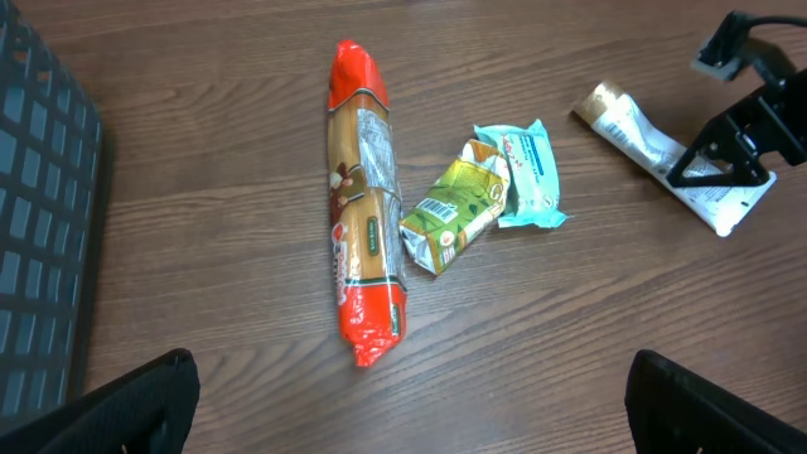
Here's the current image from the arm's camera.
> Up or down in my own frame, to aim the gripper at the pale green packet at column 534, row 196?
It's down in the gripper's frame.
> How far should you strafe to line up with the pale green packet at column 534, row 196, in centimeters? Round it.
Probably 12cm to the right.
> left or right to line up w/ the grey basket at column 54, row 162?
Left, that's it.
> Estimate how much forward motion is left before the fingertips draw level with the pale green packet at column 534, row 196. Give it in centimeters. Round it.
Approximately 29cm.
